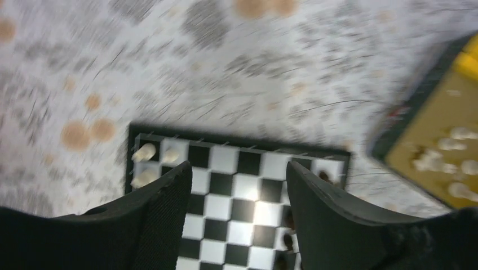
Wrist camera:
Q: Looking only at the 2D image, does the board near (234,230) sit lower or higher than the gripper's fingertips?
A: lower
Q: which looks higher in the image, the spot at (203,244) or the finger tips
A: the finger tips
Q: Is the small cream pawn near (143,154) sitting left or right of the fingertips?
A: left
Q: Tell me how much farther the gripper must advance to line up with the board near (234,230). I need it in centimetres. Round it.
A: approximately 3 centimetres
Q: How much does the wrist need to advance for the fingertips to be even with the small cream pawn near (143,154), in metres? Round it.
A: approximately 0.09 metres
